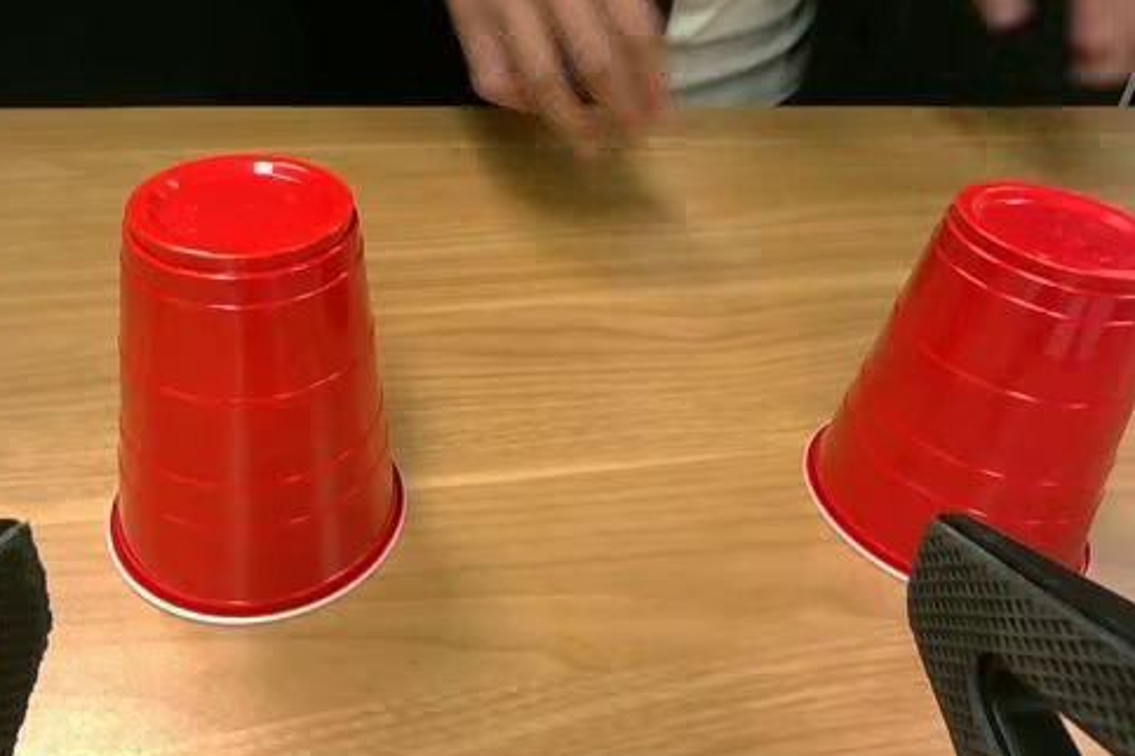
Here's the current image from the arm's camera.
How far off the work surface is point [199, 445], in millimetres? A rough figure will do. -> Its height is 58 mm.
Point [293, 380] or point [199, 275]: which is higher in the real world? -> Point [199, 275] is higher.
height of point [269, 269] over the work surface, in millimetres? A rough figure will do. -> It's 108 mm up.
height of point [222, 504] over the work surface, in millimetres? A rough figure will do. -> It's 39 mm up.
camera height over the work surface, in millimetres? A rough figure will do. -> The camera is at 230 mm.
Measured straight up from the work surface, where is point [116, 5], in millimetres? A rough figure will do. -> It's 48 mm up.
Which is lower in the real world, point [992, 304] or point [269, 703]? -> Point [269, 703] is lower.
